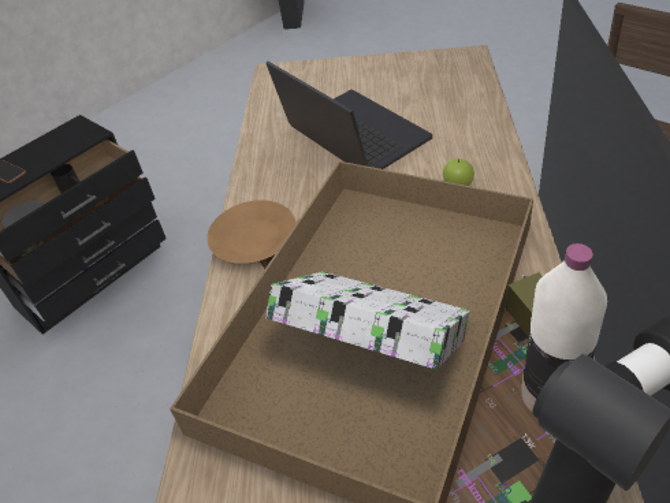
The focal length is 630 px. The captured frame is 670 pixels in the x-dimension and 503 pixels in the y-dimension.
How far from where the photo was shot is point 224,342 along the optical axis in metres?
1.041

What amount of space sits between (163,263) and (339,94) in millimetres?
1275

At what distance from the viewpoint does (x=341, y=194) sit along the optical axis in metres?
1.341

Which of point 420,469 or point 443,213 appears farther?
point 443,213

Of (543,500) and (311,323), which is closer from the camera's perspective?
(543,500)

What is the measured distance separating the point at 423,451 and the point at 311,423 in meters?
0.173

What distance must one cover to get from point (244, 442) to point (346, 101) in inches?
36.87

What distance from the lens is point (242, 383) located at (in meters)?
1.049

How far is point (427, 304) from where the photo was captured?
1.031 m

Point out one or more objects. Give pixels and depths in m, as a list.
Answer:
- laptop [339, 125]: 1.308 m
- box [369, 317]: 0.910 m
- bottle [562, 319]: 0.780 m
- plate [250, 231]: 1.292 m

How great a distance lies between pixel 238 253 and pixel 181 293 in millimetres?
1285

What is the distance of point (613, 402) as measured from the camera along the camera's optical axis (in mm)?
536

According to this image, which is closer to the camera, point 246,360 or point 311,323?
point 311,323

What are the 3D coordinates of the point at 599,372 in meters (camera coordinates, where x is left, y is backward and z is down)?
(-0.232, -0.560, 0.106)

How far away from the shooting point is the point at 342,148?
1.380 metres

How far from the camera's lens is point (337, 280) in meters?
1.083

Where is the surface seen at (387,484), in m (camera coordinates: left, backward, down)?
(-0.073, -0.908, 0.320)

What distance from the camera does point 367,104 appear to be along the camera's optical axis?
5.118 feet
